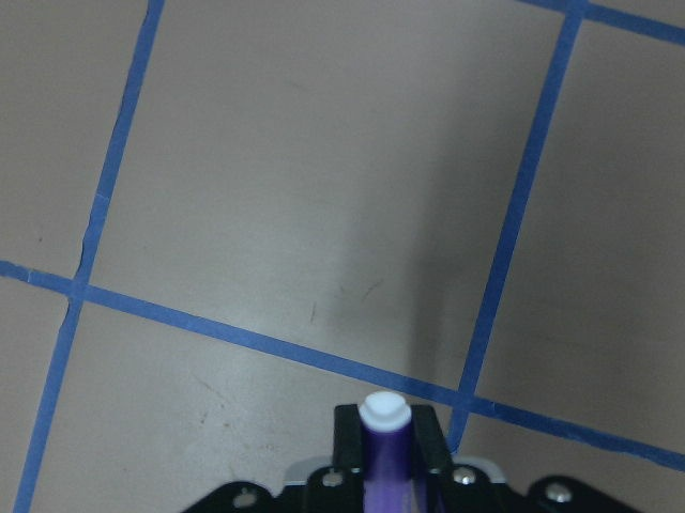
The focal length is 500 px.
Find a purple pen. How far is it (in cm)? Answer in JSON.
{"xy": [383, 412], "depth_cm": 14.7}
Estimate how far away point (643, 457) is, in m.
0.294
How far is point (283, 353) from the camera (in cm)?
29.9
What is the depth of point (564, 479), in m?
0.109
